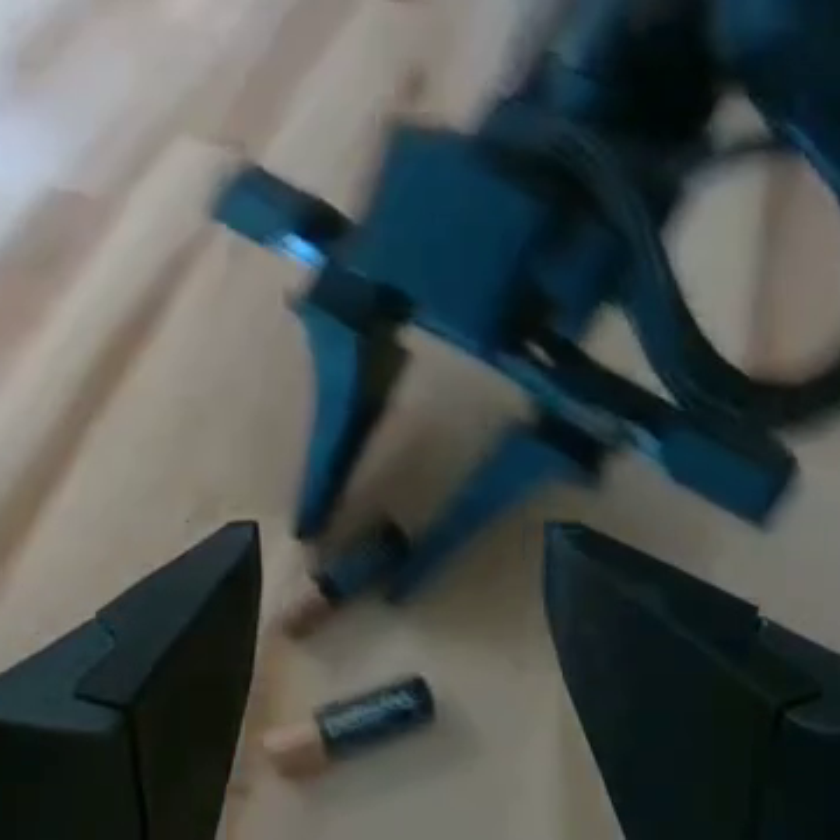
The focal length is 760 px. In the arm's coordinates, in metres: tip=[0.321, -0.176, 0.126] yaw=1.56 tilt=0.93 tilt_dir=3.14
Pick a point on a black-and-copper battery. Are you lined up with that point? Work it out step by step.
Black-and-copper battery: pixel (362, 722)
Spot straight below the gripper: (384, 742)
Error right in the picture ≈ -0.006 m
Error up in the picture ≈ 0.006 m
Picture right, in the arm's axes = (cos(yaw), sin(yaw)) = (cos(1.56), sin(1.56)) = (0.011, 1.000)
Picture up, in the arm's axes = (-sin(yaw), cos(yaw)) = (-1.000, 0.011)
Move = error right * picture right + error up * picture up = -0.006 * (0.011, 1.000) + 0.006 * (-1.000, 0.011) = (-0.006, -0.006) m
Target = tip + move = (0.321, -0.176) + (-0.006, -0.006) = (0.315, -0.182) m
Length of the move = sqrt((-0.006)^2 + (-0.006)^2) = 0.008 m
Lined up (within 0.02 m)? 0.008 < 0.02, so yes
